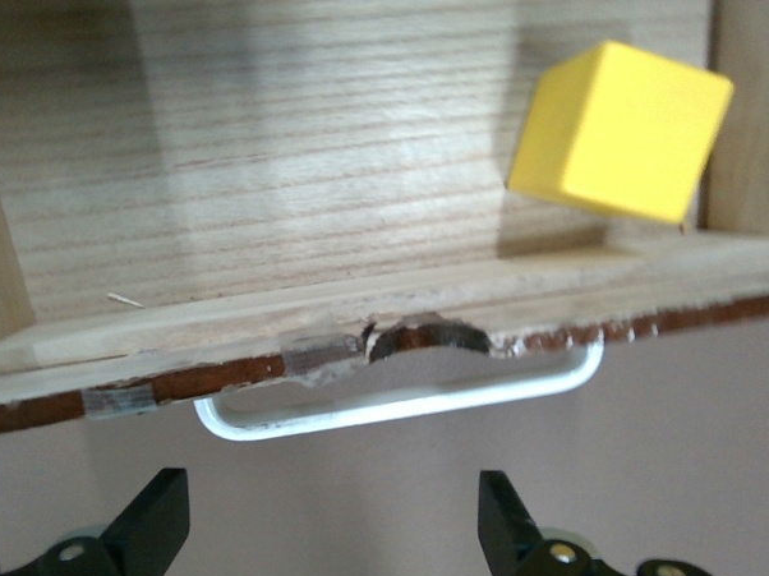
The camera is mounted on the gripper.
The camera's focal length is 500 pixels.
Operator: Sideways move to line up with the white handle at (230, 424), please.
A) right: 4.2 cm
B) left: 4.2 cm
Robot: B
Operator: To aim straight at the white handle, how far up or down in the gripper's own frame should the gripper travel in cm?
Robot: Up: 1.5 cm.
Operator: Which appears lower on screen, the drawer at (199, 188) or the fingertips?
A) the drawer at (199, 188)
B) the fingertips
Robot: B
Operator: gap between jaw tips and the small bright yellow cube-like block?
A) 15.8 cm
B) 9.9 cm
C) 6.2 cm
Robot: A
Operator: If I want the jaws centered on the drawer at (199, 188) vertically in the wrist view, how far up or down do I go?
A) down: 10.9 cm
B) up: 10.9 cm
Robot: B
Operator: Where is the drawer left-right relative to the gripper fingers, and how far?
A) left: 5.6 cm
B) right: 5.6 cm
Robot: A
